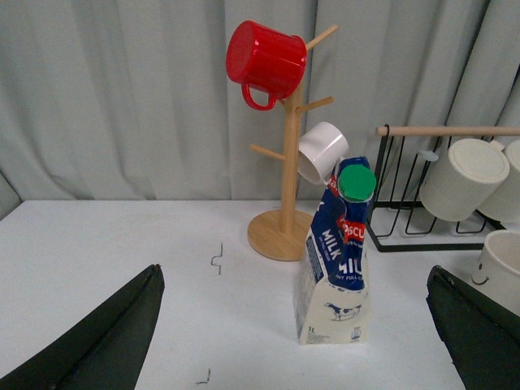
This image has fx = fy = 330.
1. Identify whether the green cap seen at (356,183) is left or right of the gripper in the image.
right
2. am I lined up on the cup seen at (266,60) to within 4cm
yes
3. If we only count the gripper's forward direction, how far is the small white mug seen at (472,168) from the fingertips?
29.5cm
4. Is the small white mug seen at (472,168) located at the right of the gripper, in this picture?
yes
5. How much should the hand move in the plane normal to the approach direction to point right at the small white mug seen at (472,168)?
right by 26.1cm / down by 10.0cm
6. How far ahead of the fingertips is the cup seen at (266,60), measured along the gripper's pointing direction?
29.4cm
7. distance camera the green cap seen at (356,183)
26.5cm
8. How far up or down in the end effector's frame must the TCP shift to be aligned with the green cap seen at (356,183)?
down by 5.1cm
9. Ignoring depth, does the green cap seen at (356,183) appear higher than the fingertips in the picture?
yes
